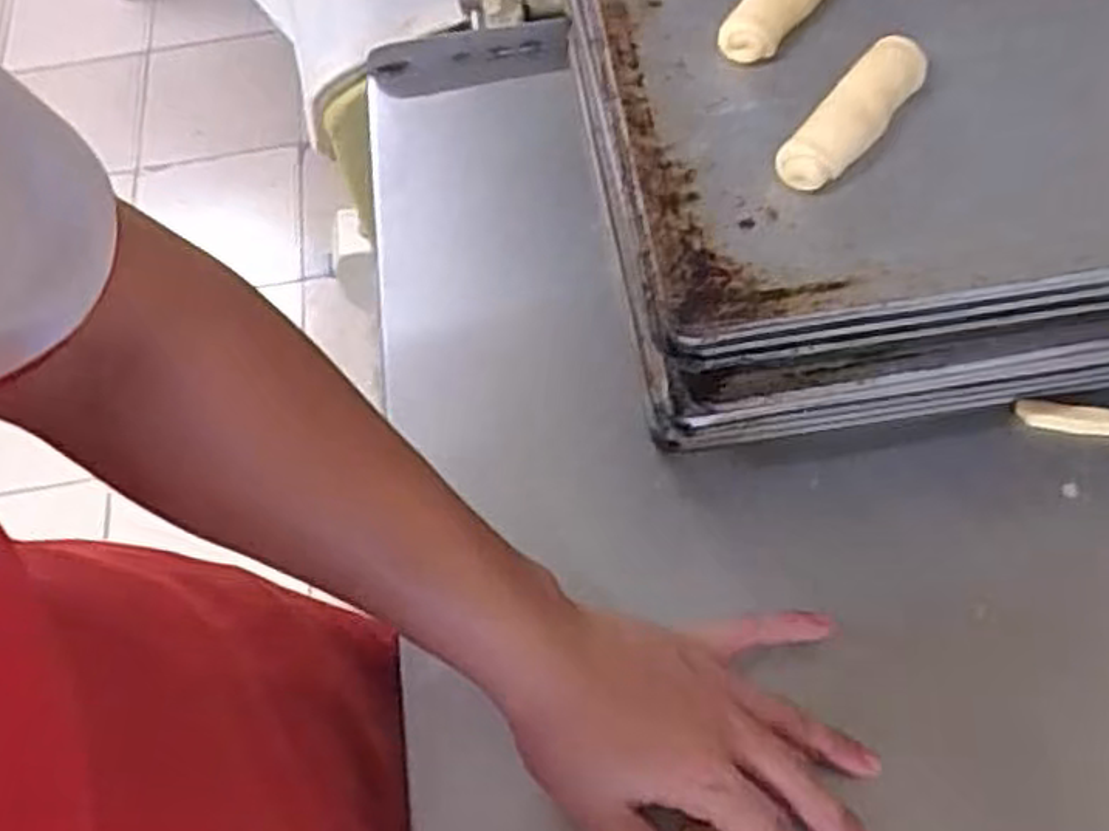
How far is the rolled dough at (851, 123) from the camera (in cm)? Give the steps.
Endpoints: (917, 43), (788, 189)
True span ≈ 8.7 cm
Span in pixels = √((917 - 788)² + (189 - 43)²) = 195 px
Focal length ≈ 980 px
Depth = focal length · true span / span in pixels = 980 · 8.7 / 195 = 43.7 cm
